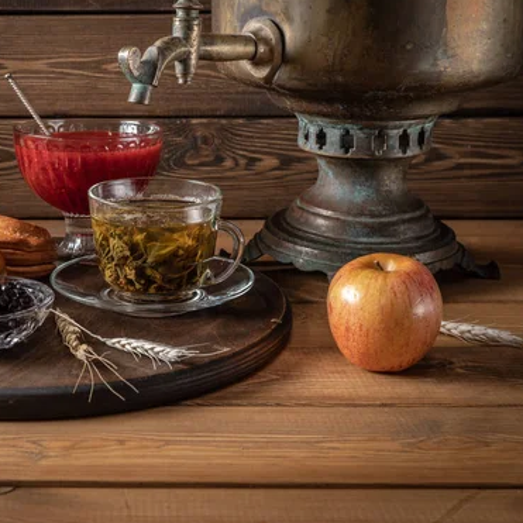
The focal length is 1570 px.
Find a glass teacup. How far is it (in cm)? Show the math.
Position in the image: (160, 237)
Opposite edges: (92, 222), (241, 255)
Apparent span = √((241 − 92)² + (255 − 222)²) = 153 px
True span ≈ 11.2 cm
Depth = focal length × true span / apparent span = 1570 × 11.2 / 153 = 114.9 cm
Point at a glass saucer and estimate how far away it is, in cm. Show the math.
Position in the image: (107, 299)
Opposite edges: (52, 286), (250, 289)
Apparent span = √((250 − 52)² + (289 − 286)²) = 198 px
True span ≈ 14.8 cm
Depth = focal length × true span / apparent span = 1570 × 14.8 / 198 = 117.4 cm
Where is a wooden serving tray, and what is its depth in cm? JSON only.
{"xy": [27, 365], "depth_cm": 104.4}
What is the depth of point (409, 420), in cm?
100.4
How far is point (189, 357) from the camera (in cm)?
105.3
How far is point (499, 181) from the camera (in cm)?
149.6
